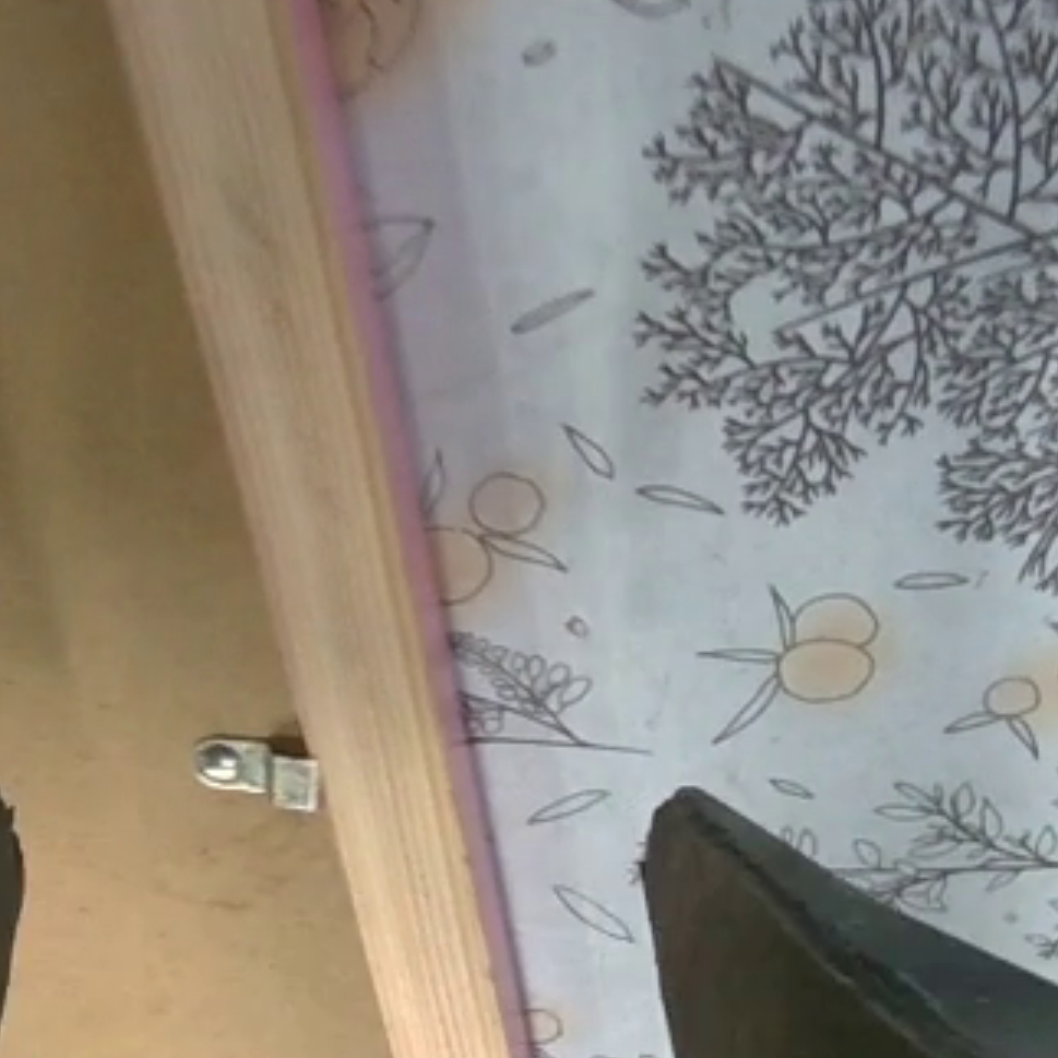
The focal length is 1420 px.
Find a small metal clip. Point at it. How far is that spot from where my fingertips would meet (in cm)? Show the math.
Where the fingertips would meet: at (326, 823), depth ≈ 14.9 cm
Small metal clip: at (237, 764), depth ≈ 17.6 cm
Forward = object depth − fingertip depth = 17.6 − 14.9 = 2.7 cm
Right of the fingertips ≈ -1.1 cm
Down from the fingertips ≈ -0.4 cm
Total distance = √(forward² + right² + down²) = √(2.7² + (-1.1)² + (-0.4)²) = 2.9 cm
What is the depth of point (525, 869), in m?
0.192
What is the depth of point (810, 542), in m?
0.162
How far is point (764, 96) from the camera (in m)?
0.139
